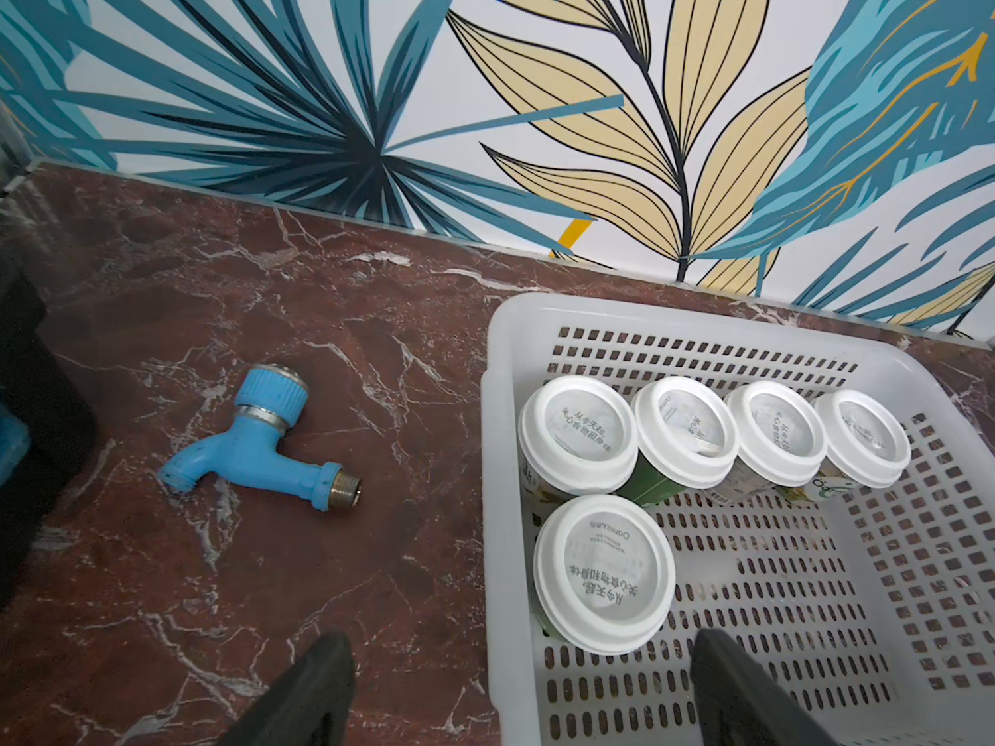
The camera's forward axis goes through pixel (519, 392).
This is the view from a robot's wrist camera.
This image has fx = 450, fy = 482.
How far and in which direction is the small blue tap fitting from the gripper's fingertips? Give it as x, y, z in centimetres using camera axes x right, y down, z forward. (-16.7, -1.8, 16.8)
